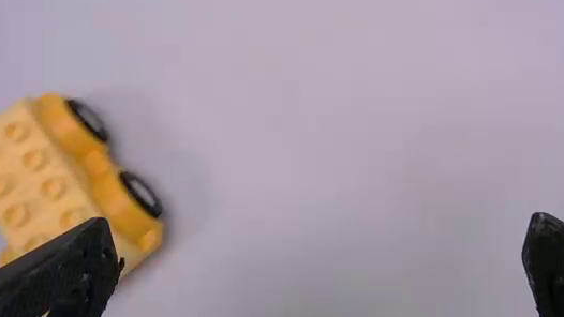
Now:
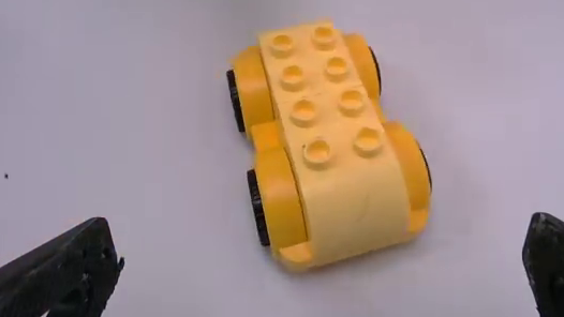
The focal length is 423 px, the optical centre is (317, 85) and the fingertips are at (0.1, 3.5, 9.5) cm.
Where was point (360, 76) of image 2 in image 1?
[60, 149]
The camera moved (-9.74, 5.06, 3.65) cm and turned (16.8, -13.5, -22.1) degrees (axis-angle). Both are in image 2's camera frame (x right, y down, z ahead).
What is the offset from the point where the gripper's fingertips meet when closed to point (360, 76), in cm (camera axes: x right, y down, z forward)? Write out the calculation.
Match in image 1: (60, 149)
Lens distortion: small
Corrected for the turn = (60, 149) rotated by (-16.8, 13.5, 22.1) degrees = (143, 186)
Shift in x = 143 - 360 = -217 px
Pixels from centre = 143 - 317 = -174 px
Depth = (focal length * move right - pixels from centre * move ahead) / shift = (423 * (-9.74) - (-174) * 3.65) / (-217) = (-4120.02 - (-635.1)) / (-217) = -3484.92 / (-217) = 16.1 cm
Right of the camera = (x - centre x) * depth / focal length = (360 - 317) * 16.1 / 423 = 1.6 cm
Down from the camera = (y - centre y) * depth / focal length = (76 - 85) * 16.1 / 423 = -0.3 cm
Offset = (right, down, depth) - fingertips = (1.6, -0.3, 16.1) - (0.1, 3.5, 9.5) = (1.5, -3.8, 6.6) cm
Would closing now pinch that exact spot? no
